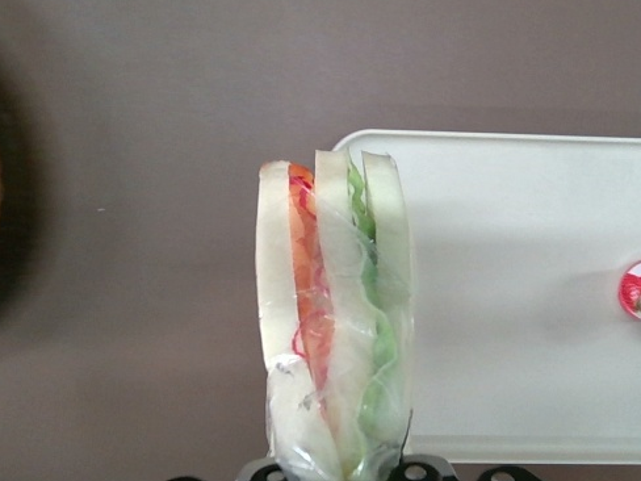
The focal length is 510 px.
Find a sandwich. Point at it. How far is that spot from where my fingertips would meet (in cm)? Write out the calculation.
Where the fingertips would meet: at (344, 408), depth ≈ 16.3 cm
Sandwich: at (338, 316), depth ≈ 14.1 cm
Ahead = object depth − fingertip depth = 14.1 − 16.3 = -2.2 cm
Right of the fingertips ≈ 0.0 cm
Down from the fingertips ≈ -3.3 cm
Total distance = √(ahead² + right² + down²) = √((-2.2)² + 0.0² + (-3.3)²) = 4.0 cm
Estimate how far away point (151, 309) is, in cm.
39.9
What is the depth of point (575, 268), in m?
0.397
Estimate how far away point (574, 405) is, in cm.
41.8
